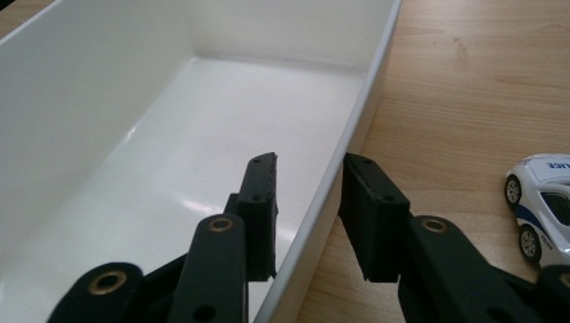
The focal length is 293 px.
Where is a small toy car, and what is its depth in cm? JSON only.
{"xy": [544, 202], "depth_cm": 12.7}
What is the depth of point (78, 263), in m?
0.178
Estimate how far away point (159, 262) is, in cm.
17.0
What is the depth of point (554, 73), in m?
0.194
